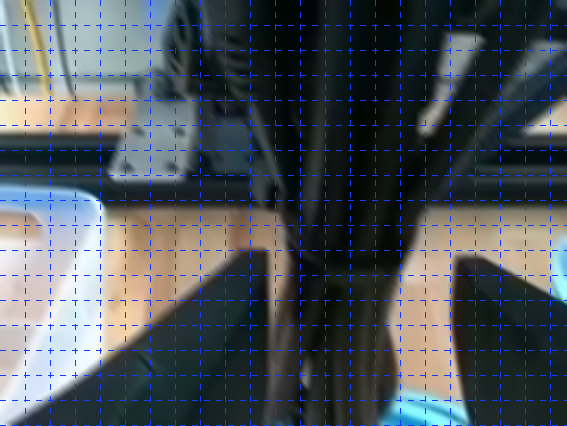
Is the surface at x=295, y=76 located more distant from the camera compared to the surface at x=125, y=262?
No
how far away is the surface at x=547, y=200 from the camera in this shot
51.5 cm
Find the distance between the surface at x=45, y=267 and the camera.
46.2 cm
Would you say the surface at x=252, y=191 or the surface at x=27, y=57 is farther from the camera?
The surface at x=27, y=57
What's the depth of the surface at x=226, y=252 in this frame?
47.5 cm
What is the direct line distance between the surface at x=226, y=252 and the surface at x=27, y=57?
78.0 cm
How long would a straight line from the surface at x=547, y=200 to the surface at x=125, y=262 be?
28.1 cm
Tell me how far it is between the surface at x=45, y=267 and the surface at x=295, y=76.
41.2 cm
